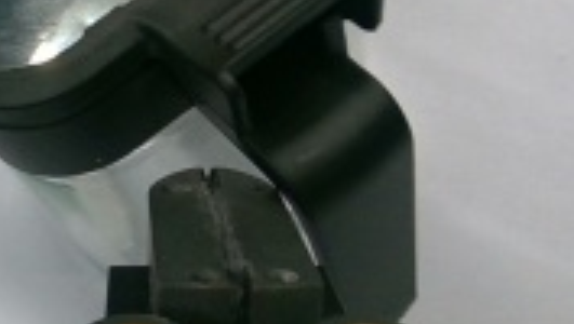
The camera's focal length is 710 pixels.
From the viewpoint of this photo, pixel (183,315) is 3.0 in away.
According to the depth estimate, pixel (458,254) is 6.3 in from the camera.
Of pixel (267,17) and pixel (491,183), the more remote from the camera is pixel (491,183).
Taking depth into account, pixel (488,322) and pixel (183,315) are 3.6 in apart.
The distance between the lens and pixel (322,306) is 3.1 in.
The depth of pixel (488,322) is 5.9 in.
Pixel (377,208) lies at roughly 3.6 in from the camera.
